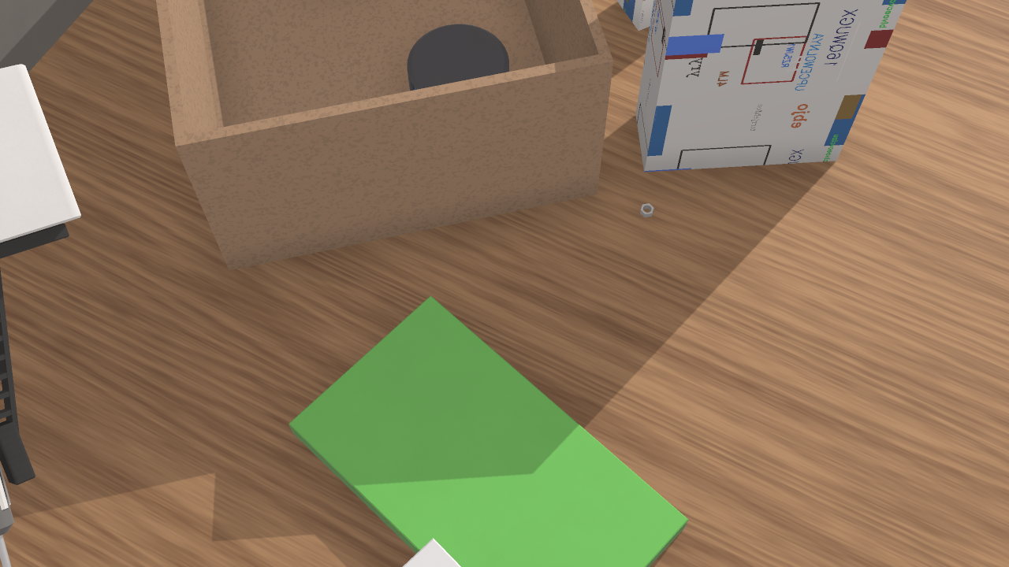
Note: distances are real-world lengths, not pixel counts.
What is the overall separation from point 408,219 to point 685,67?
0.242 metres

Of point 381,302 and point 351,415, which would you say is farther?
point 381,302

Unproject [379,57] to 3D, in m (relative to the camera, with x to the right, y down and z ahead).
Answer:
(-0.108, -0.197, 1.023)

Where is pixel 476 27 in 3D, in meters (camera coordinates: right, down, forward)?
(-0.024, -0.216, 0.994)

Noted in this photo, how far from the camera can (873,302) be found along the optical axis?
0.913m

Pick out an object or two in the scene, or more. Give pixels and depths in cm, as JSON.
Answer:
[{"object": "box", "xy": [479, 457], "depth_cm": 83.2}]

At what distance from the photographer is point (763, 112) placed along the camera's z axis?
90.6 cm

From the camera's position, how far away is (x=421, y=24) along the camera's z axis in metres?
1.040

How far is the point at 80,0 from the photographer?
1.505 meters

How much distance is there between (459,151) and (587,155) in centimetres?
10.7

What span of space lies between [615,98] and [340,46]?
243 millimetres

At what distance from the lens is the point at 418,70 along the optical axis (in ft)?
3.190

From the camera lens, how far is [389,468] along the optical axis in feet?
2.718

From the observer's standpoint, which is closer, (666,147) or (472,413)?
(472,413)

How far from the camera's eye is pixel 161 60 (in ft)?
3.366

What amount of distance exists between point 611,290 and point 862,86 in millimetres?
243

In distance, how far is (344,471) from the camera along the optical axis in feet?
2.714

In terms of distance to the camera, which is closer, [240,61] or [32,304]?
[32,304]
